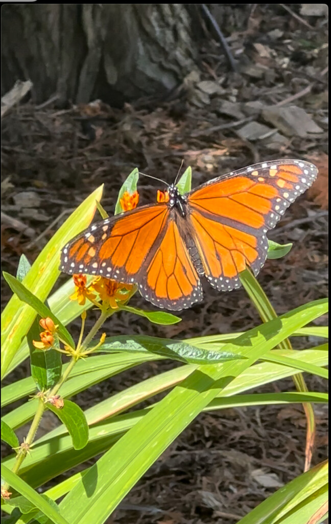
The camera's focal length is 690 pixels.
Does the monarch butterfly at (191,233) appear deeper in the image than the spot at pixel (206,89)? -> No.
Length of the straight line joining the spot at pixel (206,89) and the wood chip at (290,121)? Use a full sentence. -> The estimated distance from the wood chip at (290,121) to the spot at pixel (206,89) is 2.8 inches.
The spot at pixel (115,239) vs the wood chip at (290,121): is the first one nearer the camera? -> Yes.
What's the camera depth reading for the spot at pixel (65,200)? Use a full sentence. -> Seen from the camera, the spot at pixel (65,200) lies at a depth of 19.0 inches.
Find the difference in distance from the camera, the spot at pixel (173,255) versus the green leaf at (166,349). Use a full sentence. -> The depth of the spot at pixel (173,255) exceeds that of the green leaf at (166,349) by 1.5 inches.
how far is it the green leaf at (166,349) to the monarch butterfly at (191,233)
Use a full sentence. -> The 3D distance between the green leaf at (166,349) and the monarch butterfly at (191,233) comes to 2.3 inches.
